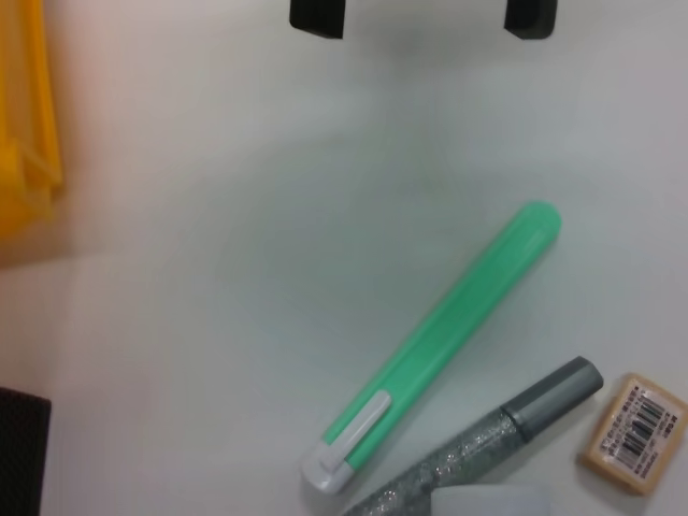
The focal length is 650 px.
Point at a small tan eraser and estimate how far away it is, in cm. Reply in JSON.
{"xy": [634, 432], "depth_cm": 20.1}
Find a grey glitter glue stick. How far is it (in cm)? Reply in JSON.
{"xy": [483, 457], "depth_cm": 20.8}
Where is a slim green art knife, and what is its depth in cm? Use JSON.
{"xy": [441, 350], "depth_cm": 22.5}
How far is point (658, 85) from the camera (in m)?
0.265
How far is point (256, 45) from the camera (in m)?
0.284
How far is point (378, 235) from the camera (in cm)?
25.1
